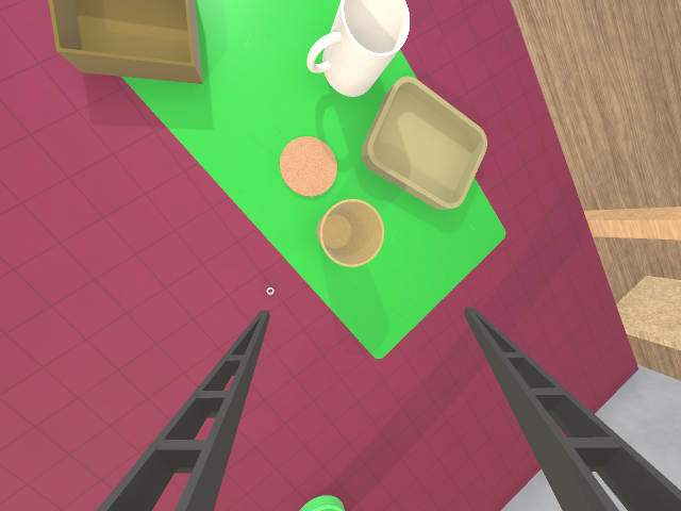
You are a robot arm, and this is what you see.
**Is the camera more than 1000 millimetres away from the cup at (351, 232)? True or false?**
False.

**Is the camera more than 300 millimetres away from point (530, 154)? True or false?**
True.

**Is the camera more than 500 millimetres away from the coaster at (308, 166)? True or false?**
False.

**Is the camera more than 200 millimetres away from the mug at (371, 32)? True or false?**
True.

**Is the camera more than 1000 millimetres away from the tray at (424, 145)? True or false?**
False.

